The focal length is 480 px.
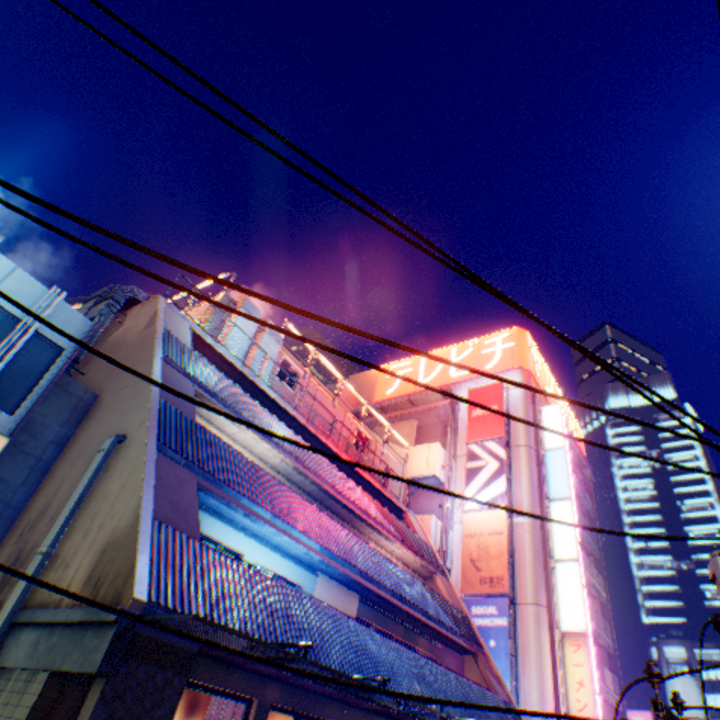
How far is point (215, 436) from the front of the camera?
515 inches

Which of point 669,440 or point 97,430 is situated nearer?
point 97,430

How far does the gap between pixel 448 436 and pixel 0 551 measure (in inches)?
947

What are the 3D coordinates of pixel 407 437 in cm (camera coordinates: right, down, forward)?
(346, 537, 3379)

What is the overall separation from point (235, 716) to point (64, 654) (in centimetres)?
428

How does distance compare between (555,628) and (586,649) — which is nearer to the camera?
(586,649)

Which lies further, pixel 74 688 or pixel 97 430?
pixel 97 430

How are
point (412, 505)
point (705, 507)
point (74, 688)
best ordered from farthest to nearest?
point (705, 507)
point (412, 505)
point (74, 688)

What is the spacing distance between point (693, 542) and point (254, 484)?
75895 millimetres

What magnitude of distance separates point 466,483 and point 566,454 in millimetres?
6677

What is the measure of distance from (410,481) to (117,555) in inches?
254

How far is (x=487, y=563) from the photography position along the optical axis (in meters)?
25.7

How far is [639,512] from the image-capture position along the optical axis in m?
72.2

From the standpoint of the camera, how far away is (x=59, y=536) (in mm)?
9400

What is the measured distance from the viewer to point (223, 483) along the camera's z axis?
38.6 ft

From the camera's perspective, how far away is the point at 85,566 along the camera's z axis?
8.62 meters

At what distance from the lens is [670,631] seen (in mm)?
61630

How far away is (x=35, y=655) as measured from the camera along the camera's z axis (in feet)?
25.5

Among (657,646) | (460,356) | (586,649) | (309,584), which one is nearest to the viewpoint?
(309,584)

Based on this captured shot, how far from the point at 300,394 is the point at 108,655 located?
47.5 feet

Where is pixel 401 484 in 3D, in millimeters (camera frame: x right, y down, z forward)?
(2500, 7095, 27924)

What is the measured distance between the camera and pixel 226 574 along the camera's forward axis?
964 cm

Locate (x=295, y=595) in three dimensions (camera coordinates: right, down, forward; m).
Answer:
(-1.37, 5.22, 11.18)
